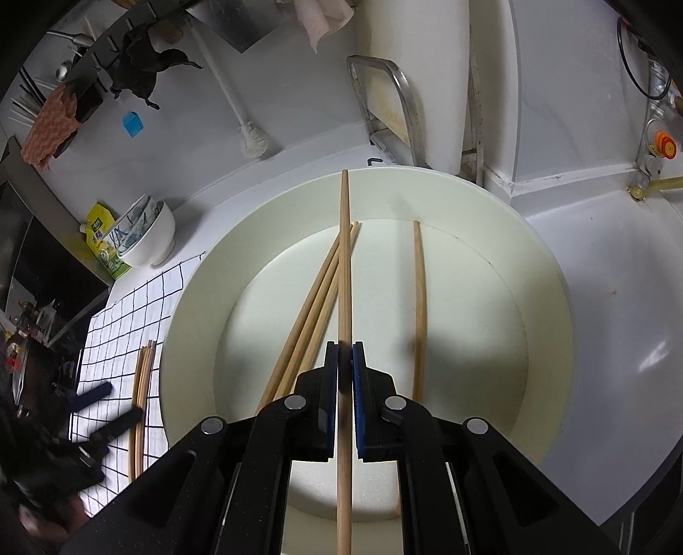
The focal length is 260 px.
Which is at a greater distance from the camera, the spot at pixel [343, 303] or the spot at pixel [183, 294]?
the spot at pixel [183, 294]
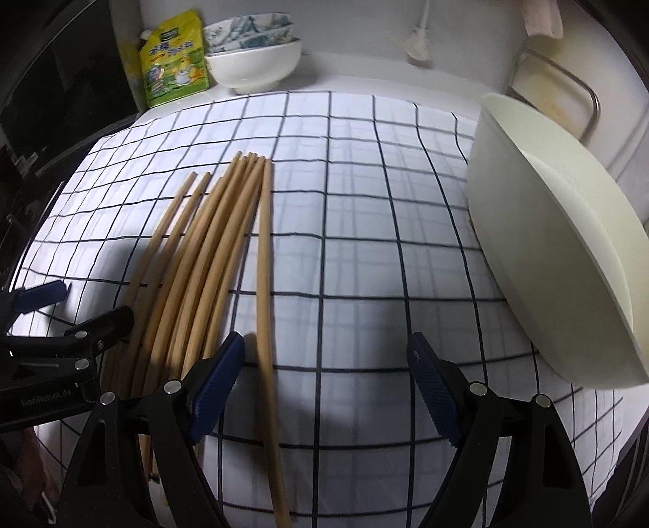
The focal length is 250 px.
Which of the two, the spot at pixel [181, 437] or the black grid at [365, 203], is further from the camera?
the black grid at [365, 203]
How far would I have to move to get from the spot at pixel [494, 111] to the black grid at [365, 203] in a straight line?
approximately 16.3 cm
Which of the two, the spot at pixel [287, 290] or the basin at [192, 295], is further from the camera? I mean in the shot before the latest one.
the spot at pixel [287, 290]
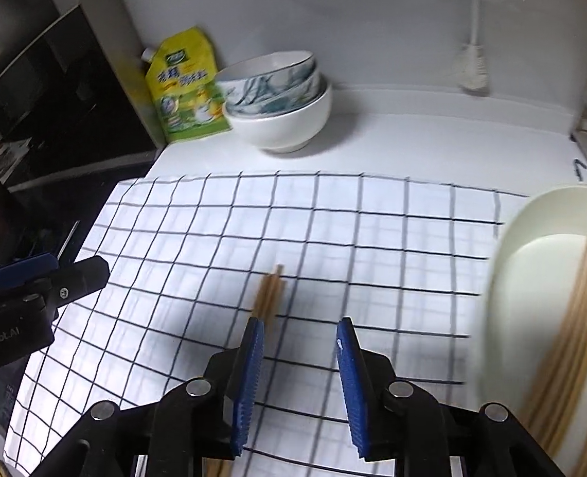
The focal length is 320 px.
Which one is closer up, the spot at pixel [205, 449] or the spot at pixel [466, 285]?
the spot at pixel [205, 449]
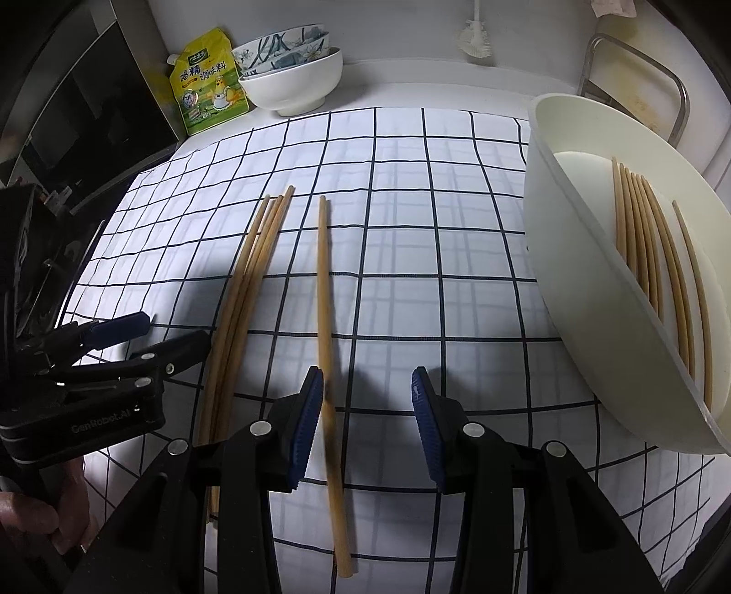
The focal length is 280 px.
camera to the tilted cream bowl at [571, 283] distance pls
approximately 9.9 cm
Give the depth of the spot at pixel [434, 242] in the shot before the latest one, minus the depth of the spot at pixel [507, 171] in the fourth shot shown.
7.8 cm
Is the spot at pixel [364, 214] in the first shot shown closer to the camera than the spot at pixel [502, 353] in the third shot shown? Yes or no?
no
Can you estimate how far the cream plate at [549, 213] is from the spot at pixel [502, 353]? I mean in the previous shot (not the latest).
approximately 12.8 cm
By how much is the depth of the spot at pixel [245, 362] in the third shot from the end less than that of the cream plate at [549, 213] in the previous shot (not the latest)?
9.0 cm
